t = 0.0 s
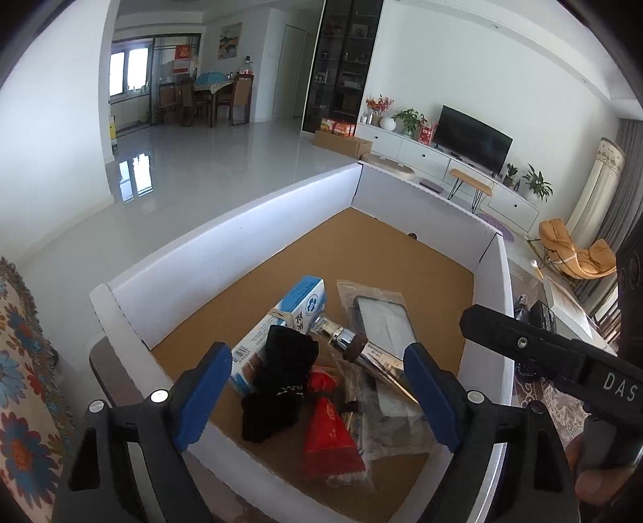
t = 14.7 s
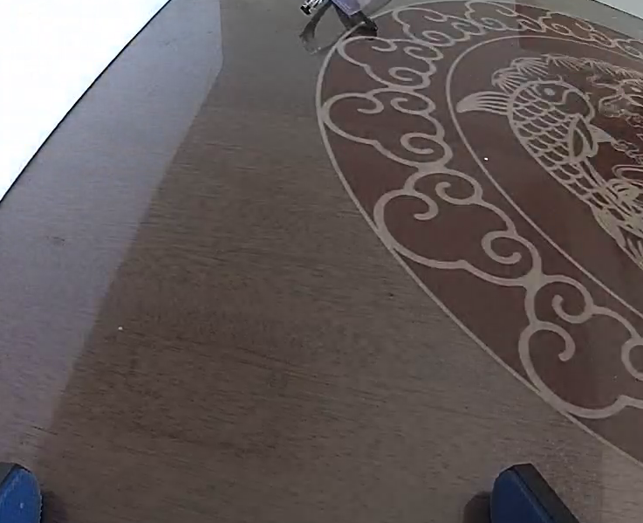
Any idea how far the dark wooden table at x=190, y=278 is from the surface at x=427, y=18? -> 223 mm
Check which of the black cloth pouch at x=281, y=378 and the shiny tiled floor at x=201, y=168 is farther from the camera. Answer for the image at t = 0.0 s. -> the shiny tiled floor
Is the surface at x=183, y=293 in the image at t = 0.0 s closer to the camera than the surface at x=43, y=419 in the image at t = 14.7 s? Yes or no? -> no
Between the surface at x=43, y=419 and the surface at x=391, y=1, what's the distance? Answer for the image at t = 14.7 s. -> 290 mm
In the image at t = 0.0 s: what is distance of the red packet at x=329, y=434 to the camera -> 153 mm
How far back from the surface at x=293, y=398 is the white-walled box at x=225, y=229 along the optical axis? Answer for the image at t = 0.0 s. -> 65 mm
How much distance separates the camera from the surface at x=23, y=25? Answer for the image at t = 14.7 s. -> 153 mm
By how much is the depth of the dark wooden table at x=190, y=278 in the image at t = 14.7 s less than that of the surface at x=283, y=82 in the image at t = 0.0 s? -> 3268 mm
